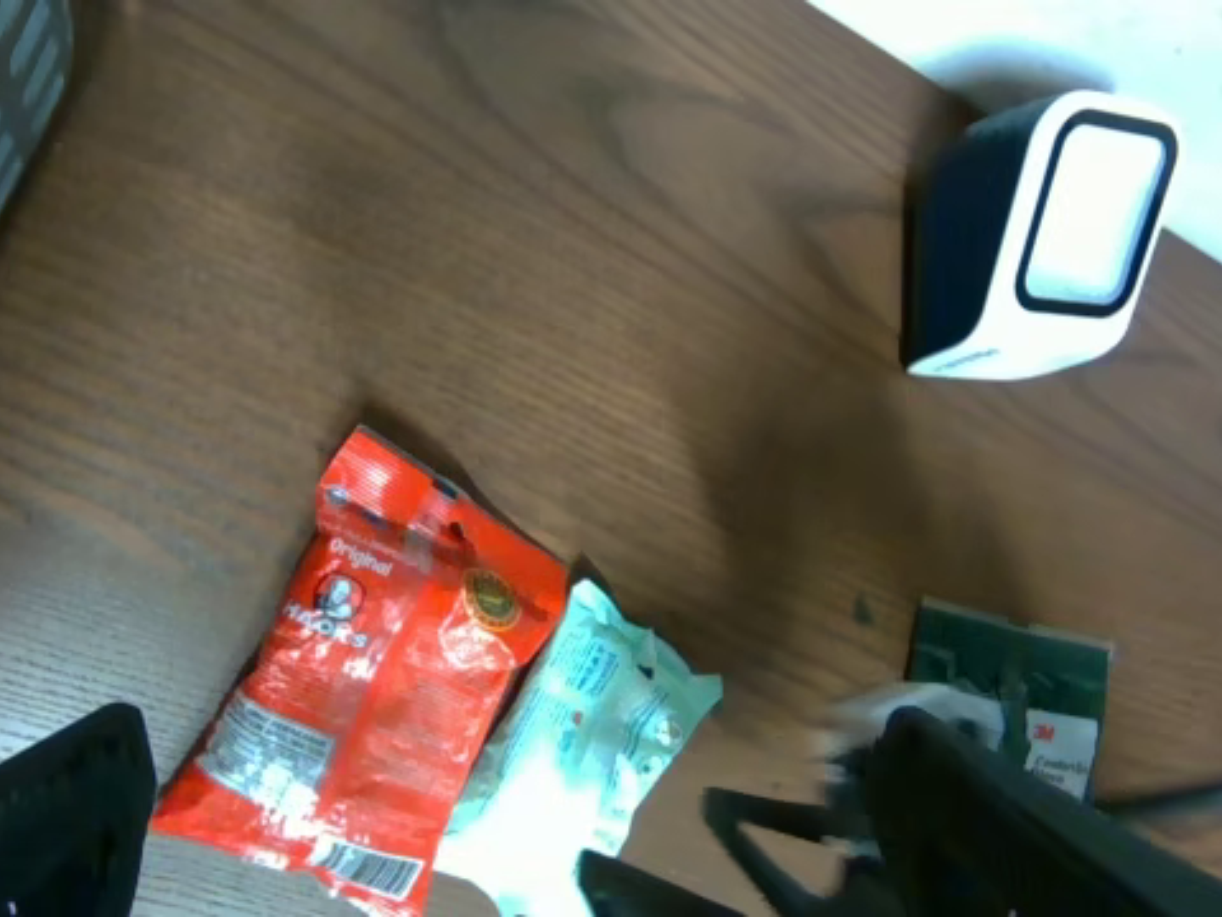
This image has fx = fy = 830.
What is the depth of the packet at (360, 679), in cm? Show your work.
Actual size ~ 9.0 cm
Edges: (271, 635), (483, 741)
Size in pixels = sqrt((483 - 271)**2 + (741 - 635)**2) = 237 px
Distance from the camera = focal length * actual size / size in pixels = 830 * 9.0 / 237 = 31.5 cm
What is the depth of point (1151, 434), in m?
0.477
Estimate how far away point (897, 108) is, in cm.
42.4
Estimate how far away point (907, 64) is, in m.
0.426
